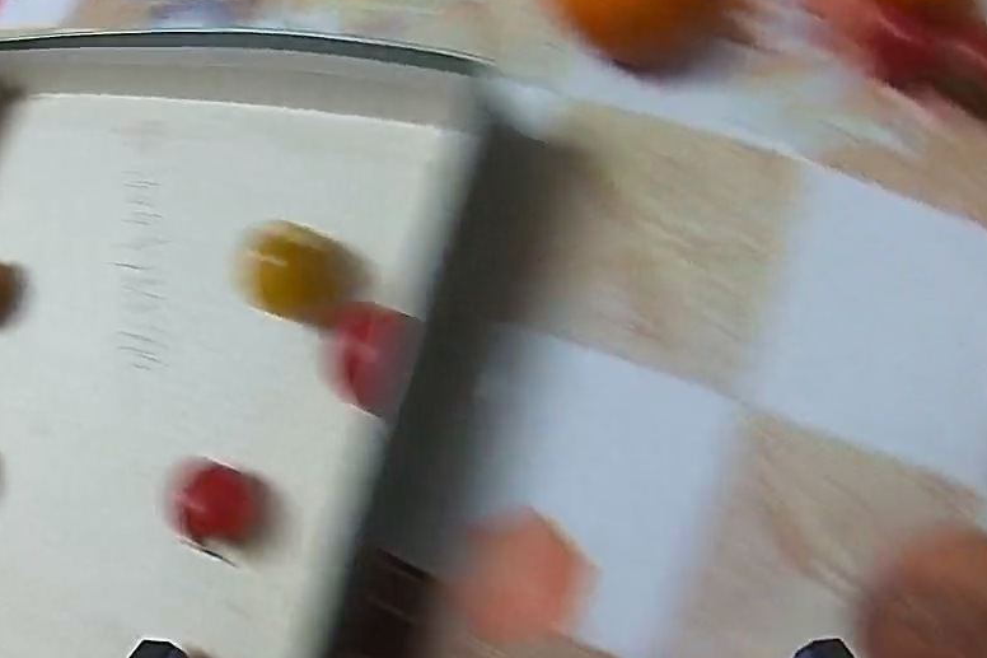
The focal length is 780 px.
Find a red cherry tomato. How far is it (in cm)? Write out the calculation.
Position in the image: (214, 495)
Opposite edges: (216, 462), (216, 542)
Span in the image = 542 - 462 = 80 px
Real span: about 1.9 cm
Distance = focal length * real span / span in the image = 780 * 1.9 / 80 = 18.5 cm
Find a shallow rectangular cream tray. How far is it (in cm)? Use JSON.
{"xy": [108, 163], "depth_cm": 21.7}
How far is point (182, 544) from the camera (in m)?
0.195
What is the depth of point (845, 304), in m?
0.169
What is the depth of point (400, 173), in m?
0.195
